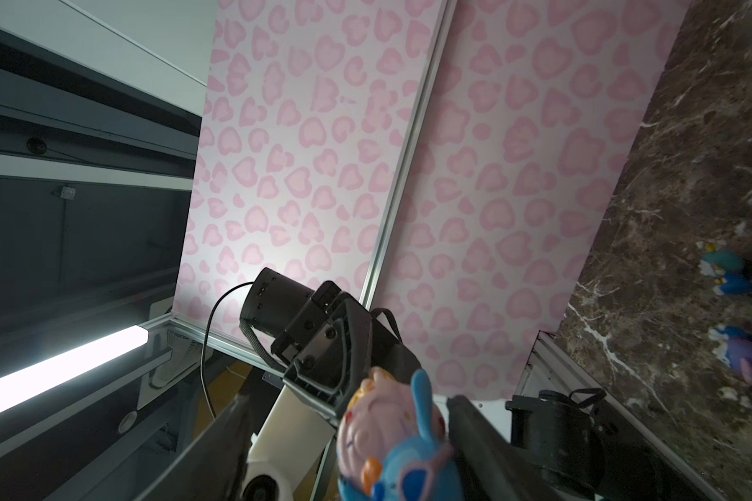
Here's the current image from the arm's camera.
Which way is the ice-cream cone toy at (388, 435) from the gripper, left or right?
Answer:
right
